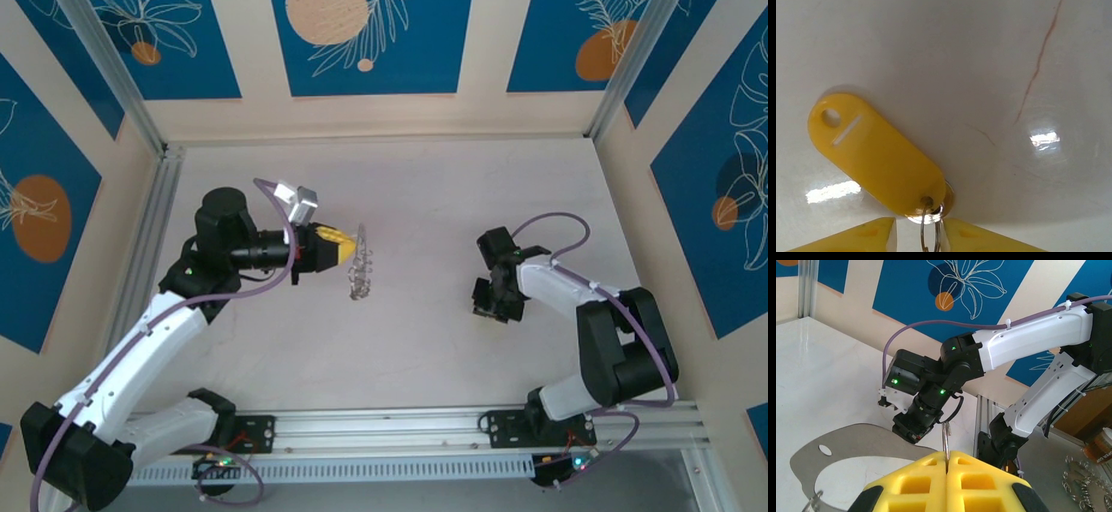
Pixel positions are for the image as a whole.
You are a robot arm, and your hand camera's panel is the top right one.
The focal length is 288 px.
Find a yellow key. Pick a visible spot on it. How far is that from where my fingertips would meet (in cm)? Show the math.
Where the fingertips would meet: at (919, 231), depth ≈ 9.4 cm
Yellow key: at (875, 152), depth ≈ 8.8 cm
Ahead = object depth - fingertip depth = 8.8 - 9.4 = -0.6 cm
Right of the fingertips ≈ -1.4 cm
Down from the fingertips ≈ -2.6 cm
Straight-line distance = √(ahead² + right² + down²) = √((-0.6)² + (-1.4)² + (-2.6)²) = 3.0 cm
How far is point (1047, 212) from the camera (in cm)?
9.4
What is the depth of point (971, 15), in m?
0.074
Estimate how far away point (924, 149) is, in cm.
8.9
